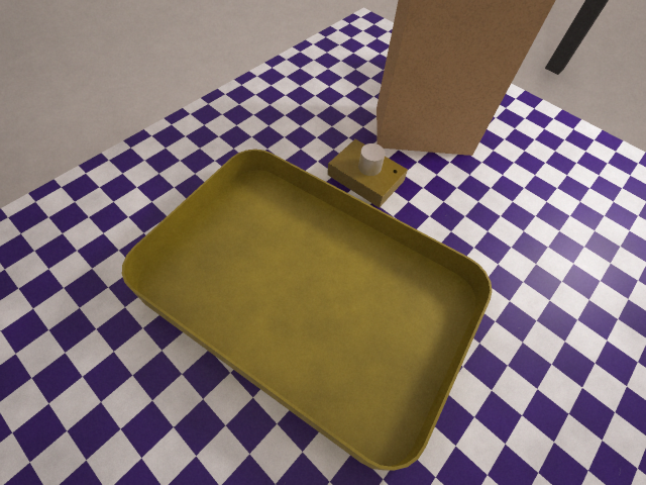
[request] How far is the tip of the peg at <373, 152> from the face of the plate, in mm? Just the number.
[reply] 26
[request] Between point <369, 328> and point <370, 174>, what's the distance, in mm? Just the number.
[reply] 186
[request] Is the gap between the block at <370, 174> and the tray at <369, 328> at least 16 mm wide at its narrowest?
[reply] yes
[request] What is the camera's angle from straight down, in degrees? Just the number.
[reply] 32
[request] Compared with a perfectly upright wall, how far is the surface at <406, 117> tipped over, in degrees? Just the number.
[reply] 0
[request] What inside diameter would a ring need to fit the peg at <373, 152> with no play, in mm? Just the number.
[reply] 28
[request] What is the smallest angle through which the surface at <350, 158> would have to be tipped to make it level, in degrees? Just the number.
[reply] 0
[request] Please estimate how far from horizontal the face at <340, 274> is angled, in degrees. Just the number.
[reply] 0
